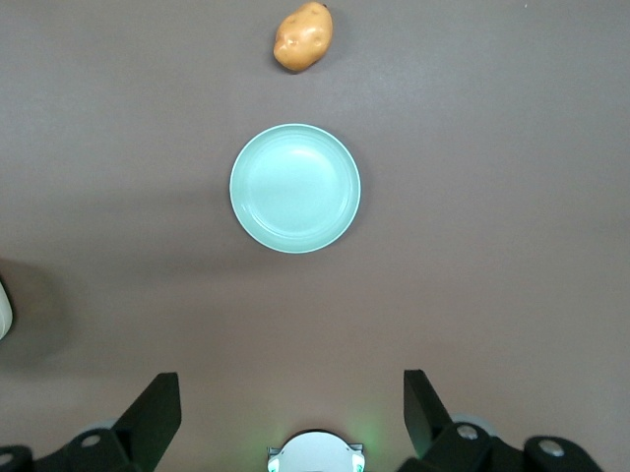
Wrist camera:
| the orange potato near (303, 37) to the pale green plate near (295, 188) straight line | 20.9 centimetres |
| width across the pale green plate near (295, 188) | 19.9 centimetres |
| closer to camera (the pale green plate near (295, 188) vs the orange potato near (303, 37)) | the orange potato |
